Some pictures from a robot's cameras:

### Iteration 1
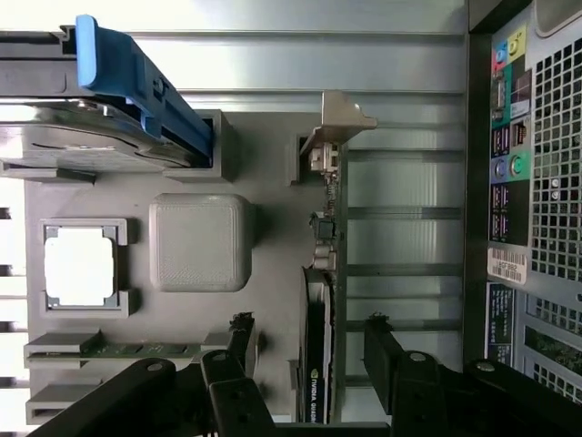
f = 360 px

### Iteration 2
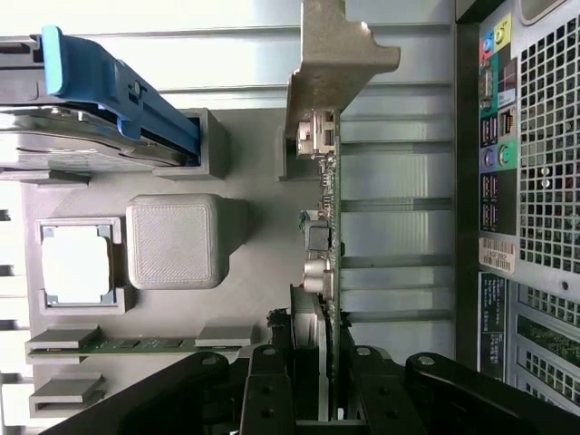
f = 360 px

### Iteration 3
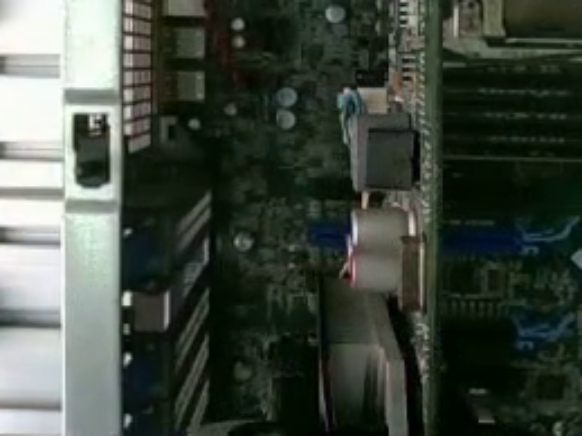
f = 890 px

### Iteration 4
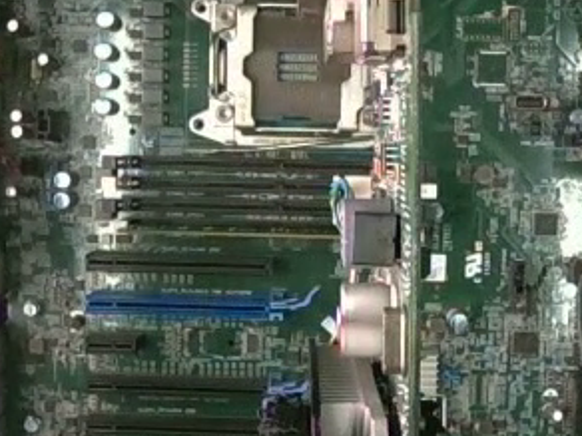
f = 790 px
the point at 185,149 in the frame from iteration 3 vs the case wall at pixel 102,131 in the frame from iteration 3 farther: point at 185,149 in the frame from iteration 3
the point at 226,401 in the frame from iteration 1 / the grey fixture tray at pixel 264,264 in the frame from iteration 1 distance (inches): 6.5
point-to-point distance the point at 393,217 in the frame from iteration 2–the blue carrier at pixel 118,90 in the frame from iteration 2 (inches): 7.6
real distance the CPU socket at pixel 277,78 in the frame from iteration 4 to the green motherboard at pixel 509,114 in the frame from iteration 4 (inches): 4.4
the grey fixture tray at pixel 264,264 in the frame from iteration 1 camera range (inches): 9.6
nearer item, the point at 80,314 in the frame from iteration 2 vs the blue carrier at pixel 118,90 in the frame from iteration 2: blue carrier at pixel 118,90 in the frame from iteration 2
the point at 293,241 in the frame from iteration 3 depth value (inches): 15.5
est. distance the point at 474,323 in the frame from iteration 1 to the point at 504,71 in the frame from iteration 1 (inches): 6.3
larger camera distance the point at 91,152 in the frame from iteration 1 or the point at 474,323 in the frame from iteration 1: point at 474,323 in the frame from iteration 1
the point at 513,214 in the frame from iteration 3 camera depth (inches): 15.1
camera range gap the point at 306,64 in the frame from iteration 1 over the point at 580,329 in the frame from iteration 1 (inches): 2.9
